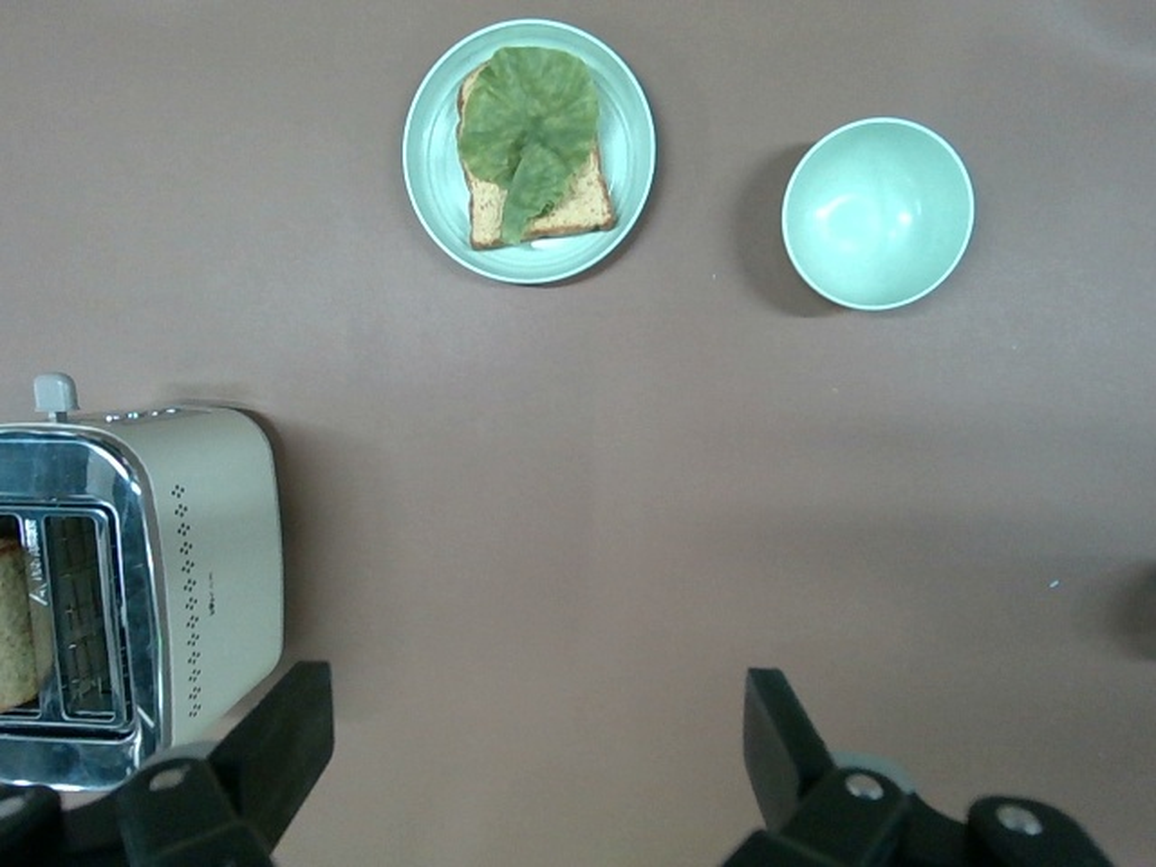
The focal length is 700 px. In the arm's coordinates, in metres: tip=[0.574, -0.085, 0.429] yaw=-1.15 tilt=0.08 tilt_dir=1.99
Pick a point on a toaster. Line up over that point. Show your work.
Toaster: pixel (141, 519)
Going straight down, the gripper lands at: (611, 469)
Error right in the picture: about -0.290 m
Error up in the picture: about -0.007 m
Picture right, in the arm's axes = (cos(yaw), sin(yaw)) = (cos(-1.15), sin(-1.15)) = (0.408, -0.913)
Picture up, in the arm's axes = (-sin(yaw), cos(yaw)) = (0.913, 0.408)
Move = error right * picture right + error up * picture up = -0.290 * (0.408, -0.913) + (-0.007) * (0.913, 0.408) = (-0.125, 0.262) m
Goal = tip + move = (0.574, -0.085) + (-0.125, 0.262) = (0.449, 0.177) m
Length of the move = sqrt((-0.125)^2 + 0.262^2) = 0.290 m
Lined up already (within 0.02 m)? 0.290 >= 0.02, so no
